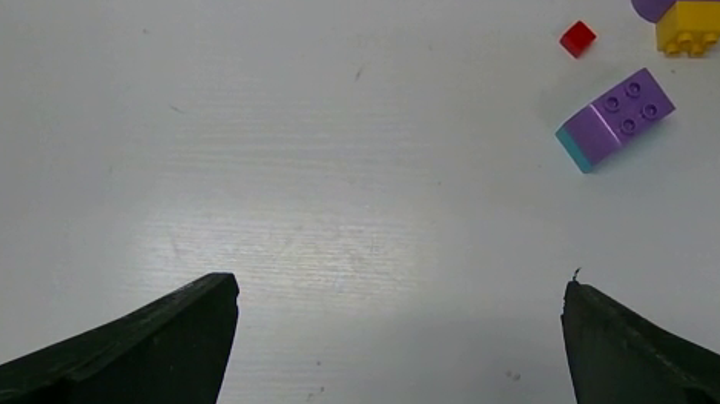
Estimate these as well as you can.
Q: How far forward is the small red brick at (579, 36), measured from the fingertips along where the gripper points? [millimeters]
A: about 255 mm
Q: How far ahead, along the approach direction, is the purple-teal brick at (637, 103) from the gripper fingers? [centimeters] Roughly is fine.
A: about 20 cm
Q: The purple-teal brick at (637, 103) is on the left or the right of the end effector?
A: right
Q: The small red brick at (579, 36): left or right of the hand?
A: right
